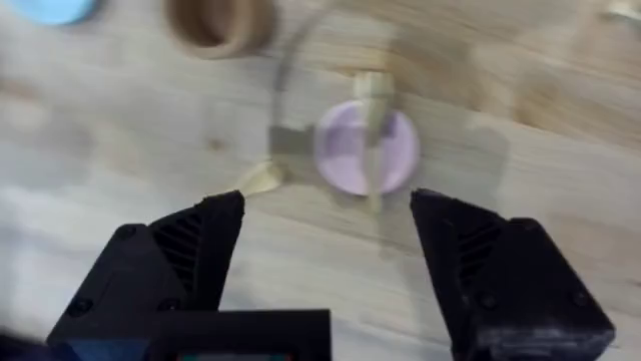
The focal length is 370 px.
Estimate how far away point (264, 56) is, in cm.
28.8
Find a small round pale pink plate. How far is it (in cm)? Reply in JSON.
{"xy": [339, 134], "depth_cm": 29.7}
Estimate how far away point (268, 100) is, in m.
0.300
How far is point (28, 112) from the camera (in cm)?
32.5
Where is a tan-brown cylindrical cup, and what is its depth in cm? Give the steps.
Position in the image: (221, 28)
Opposite edges: (171, 29), (271, 29)
Size in the image = 271 - 171 = 100 px
Actual size ≈ 7.1 cm
Depth = focal length × actual size / size in the image = 370 × 7.1 / 100 = 26.3 cm
